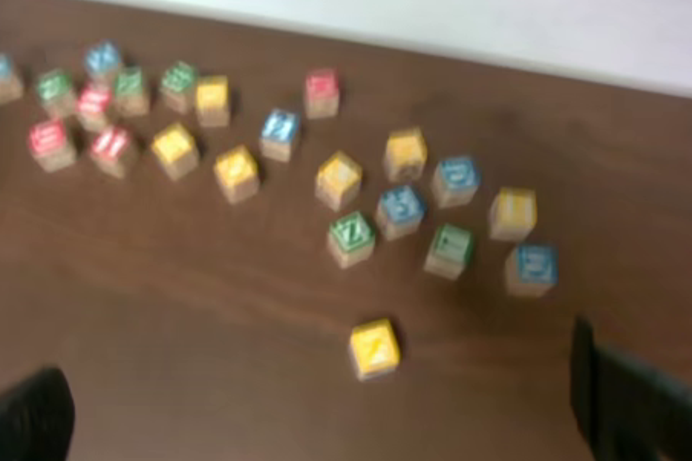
1. Explaining to a person looking back at the camera: is the block at pixel (372, 345) on their left or right relative to the red-faced cube at pixel (110, 152)?
left
2. In a per-half count of items, which half's total, left or right, does the red-faced cube at pixel (110, 152) add to?
left
